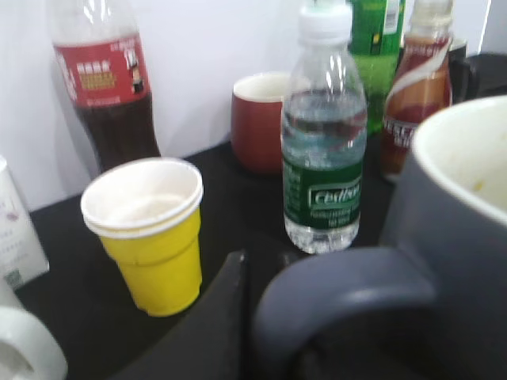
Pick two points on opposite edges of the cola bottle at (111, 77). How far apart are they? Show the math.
Actual size ≈ 5.7 cm
Opposite edges: (66, 87), (146, 70)
Size in pixels = sqrt((146 - 66)^2 + (87 - 70)^2) = 82 px
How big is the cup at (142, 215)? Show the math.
Actual size ≈ 9.8 cm
Opposite edges: (142, 159), (142, 309)
Size in pixels = 309 - 159 = 150 px
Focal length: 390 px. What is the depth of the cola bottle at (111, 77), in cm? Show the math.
Distance = focal length * actual size / size in pixels = 390 * 5.7 / 82 = 27.1 cm
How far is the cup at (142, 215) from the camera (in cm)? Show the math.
Distance = focal length * actual size / size in pixels = 390 * 9.8 / 150 = 25.5 cm
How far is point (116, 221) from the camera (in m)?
0.249
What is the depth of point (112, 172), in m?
0.252
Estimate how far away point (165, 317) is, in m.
0.250
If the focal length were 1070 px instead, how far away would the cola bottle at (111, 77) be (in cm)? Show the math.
Distance = focal length * actual size / size in pixels = 1070 * 5.7 / 82 = 74.4 cm
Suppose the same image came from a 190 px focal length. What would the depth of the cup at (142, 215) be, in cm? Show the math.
Distance = focal length * actual size / size in pixels = 190 * 9.8 / 150 = 12.4 cm
